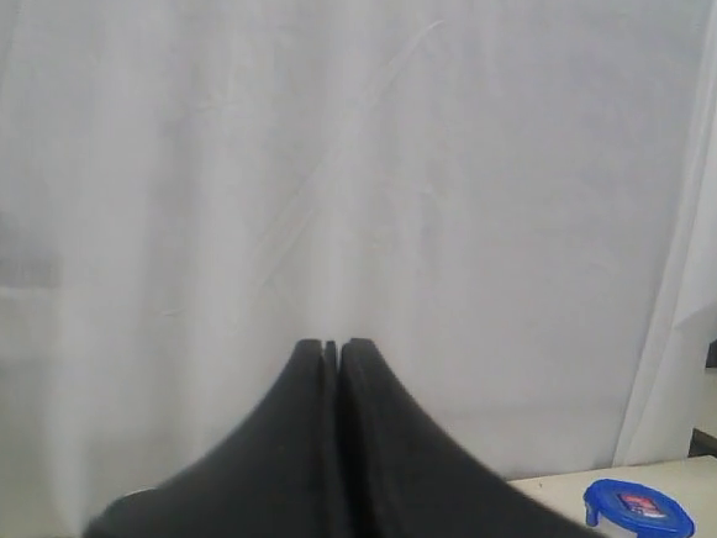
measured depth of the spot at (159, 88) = 62 cm.
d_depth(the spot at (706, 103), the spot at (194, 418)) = 24 cm.
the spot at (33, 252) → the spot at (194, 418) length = 26 cm.
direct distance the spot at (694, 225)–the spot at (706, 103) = 19 cm.
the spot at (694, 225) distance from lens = 100 cm.
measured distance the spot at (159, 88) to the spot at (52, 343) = 29 cm.
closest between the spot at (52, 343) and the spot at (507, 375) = The spot at (52, 343).
